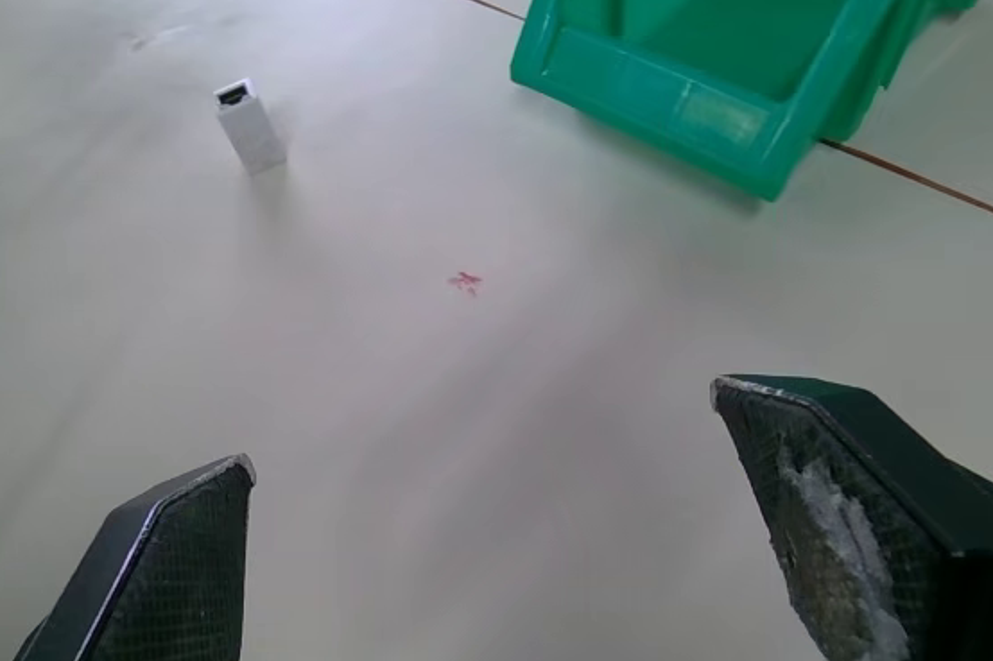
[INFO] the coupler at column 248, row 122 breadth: 0.8 inches.
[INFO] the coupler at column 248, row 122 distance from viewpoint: 11.8 inches.
